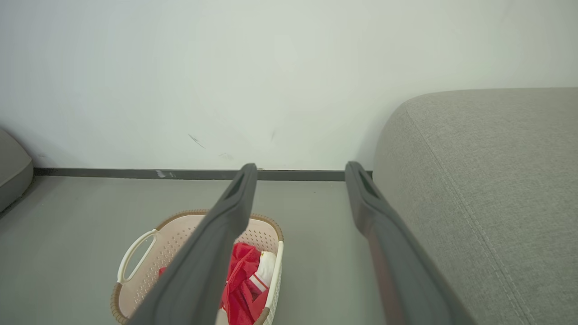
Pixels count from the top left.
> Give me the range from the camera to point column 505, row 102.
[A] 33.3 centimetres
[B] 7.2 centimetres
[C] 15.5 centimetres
[A] 33.3 centimetres
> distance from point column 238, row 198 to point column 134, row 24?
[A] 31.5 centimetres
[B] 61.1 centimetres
[B] 61.1 centimetres
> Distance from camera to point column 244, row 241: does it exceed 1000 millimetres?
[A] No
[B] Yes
[A] No
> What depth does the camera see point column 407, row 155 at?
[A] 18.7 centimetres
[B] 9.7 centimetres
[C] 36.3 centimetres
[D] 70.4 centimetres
[C] 36.3 centimetres
